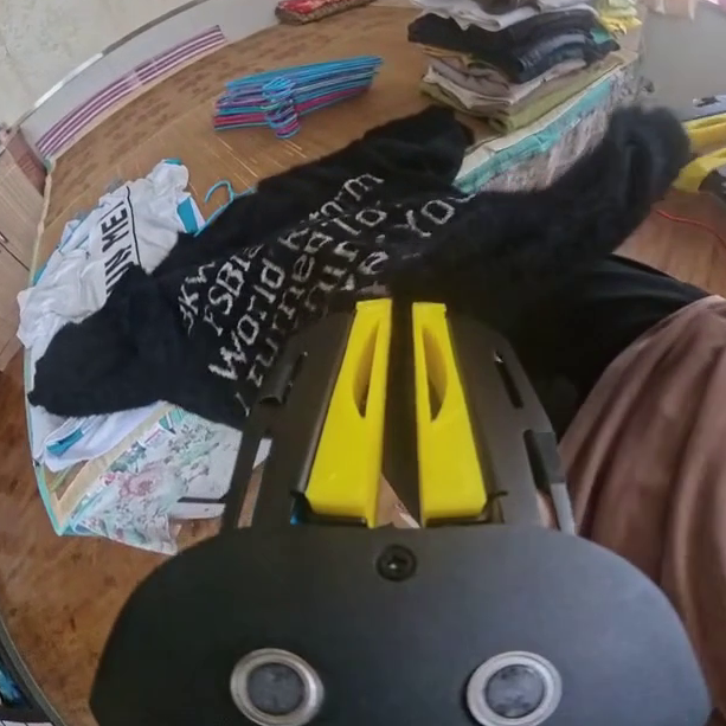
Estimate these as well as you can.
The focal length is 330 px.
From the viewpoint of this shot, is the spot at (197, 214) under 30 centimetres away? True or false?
false
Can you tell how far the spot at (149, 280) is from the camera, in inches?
18.2 inches
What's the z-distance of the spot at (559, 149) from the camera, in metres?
0.665 metres
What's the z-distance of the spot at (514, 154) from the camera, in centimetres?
55.7 centimetres
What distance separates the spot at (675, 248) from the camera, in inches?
35.4 inches
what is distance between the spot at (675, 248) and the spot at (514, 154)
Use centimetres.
99.7 centimetres
